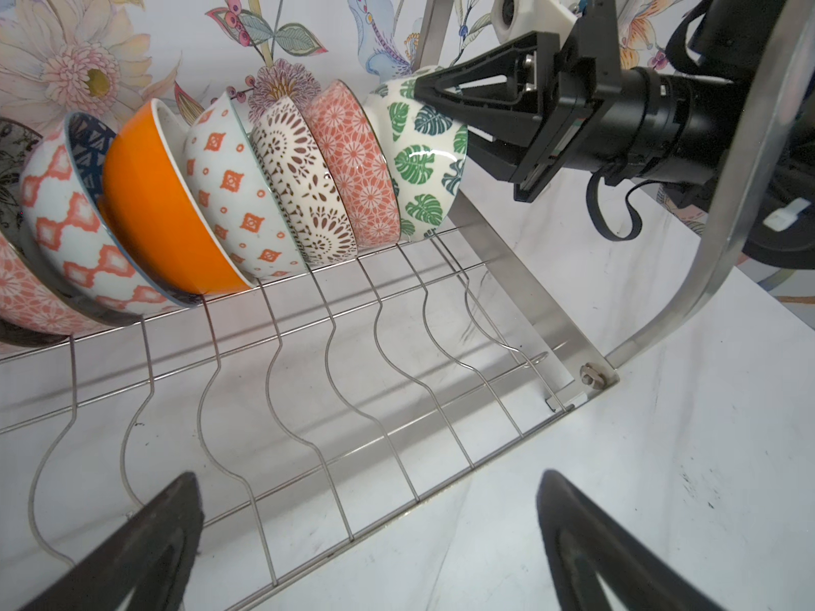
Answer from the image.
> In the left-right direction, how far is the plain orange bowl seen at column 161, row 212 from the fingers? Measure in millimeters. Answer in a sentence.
Laterally, the plain orange bowl seen at column 161, row 212 lies away from the gripper tips by 102 millimetres left.
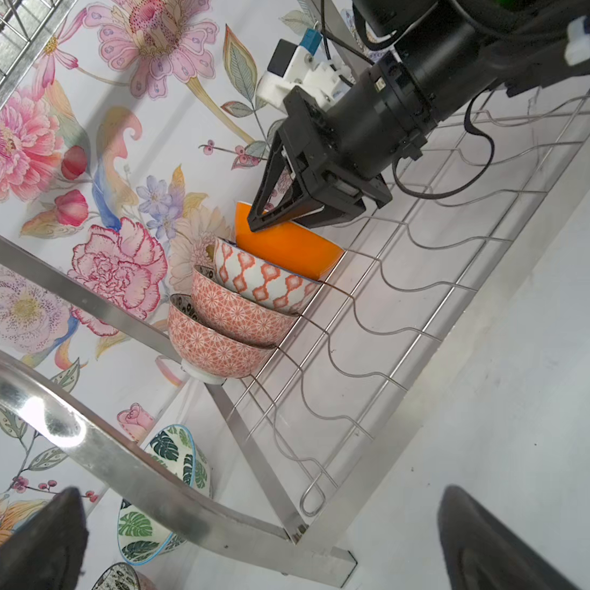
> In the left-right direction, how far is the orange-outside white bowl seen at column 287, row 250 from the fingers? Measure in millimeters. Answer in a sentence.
Laterally, the orange-outside white bowl seen at column 287, row 250 lies away from the gripper tips by 21 millimetres right.
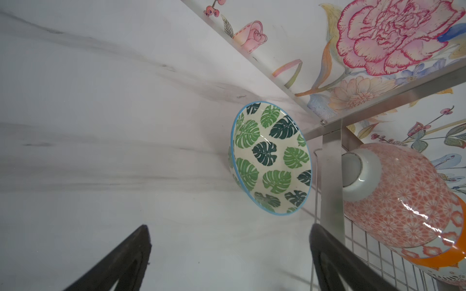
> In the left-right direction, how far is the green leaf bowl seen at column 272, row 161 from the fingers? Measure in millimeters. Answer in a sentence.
Laterally, the green leaf bowl seen at column 272, row 161 lies away from the gripper tips by 59 millimetres right.
